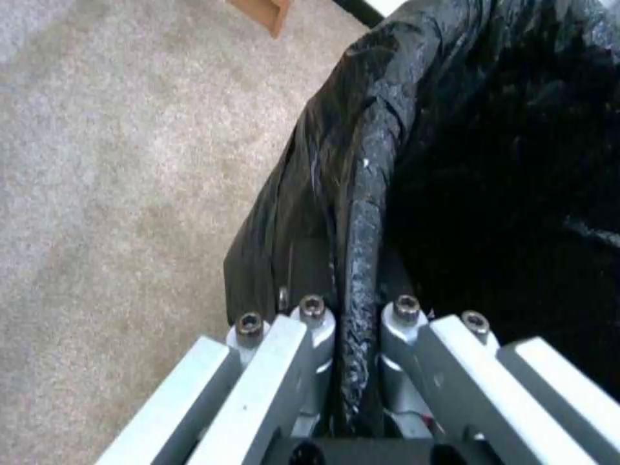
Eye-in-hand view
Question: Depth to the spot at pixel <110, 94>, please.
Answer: 474 mm from the camera.

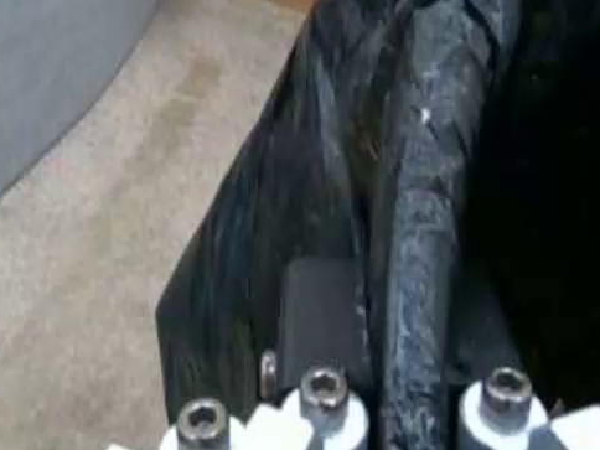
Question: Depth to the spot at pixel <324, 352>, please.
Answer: 100 mm from the camera.

